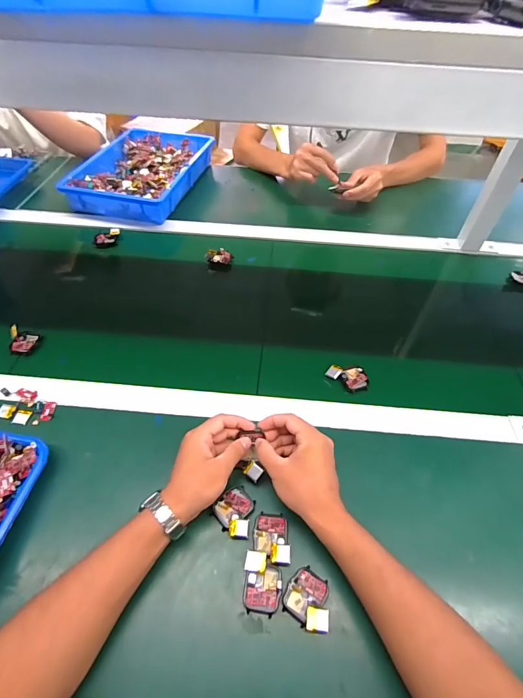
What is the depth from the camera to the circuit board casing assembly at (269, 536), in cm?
41.7
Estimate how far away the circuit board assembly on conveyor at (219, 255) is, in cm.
74.3
